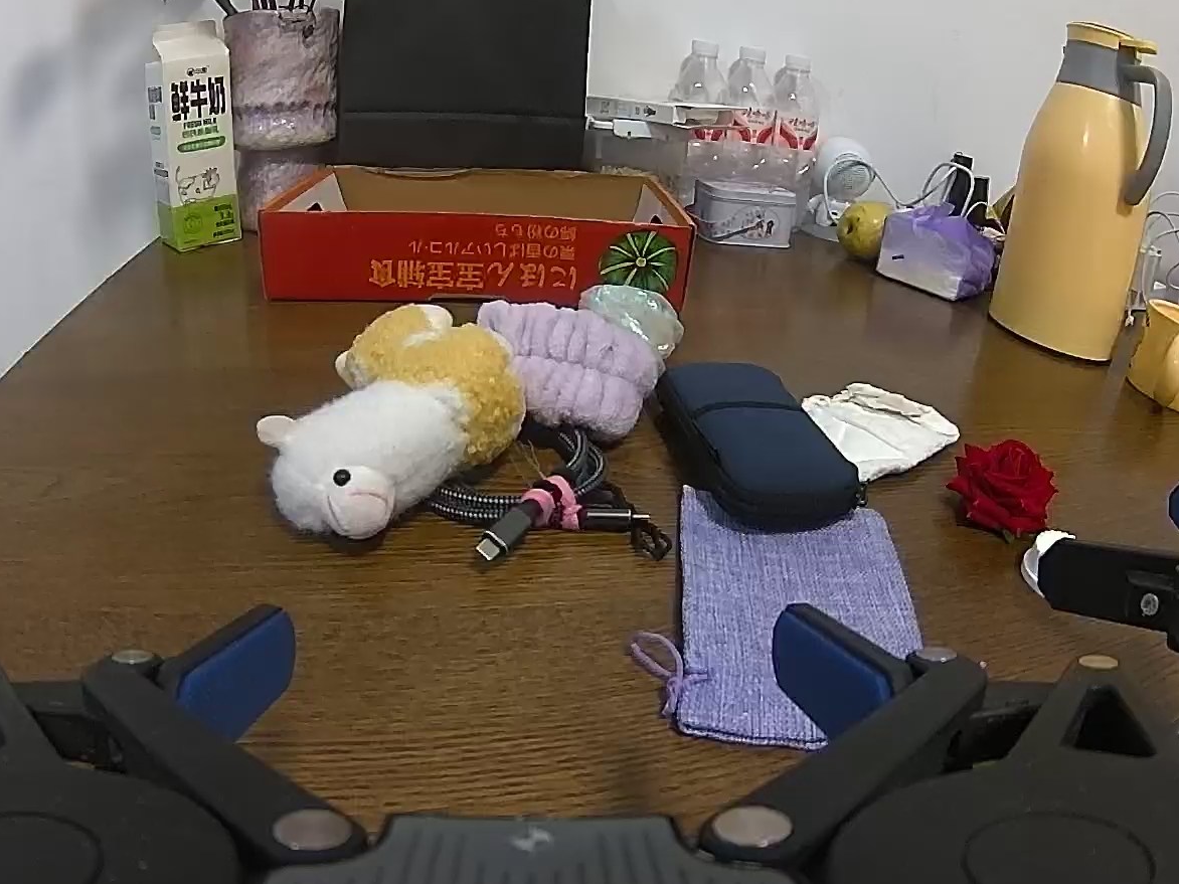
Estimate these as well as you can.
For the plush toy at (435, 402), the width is 11.6 centimeters.
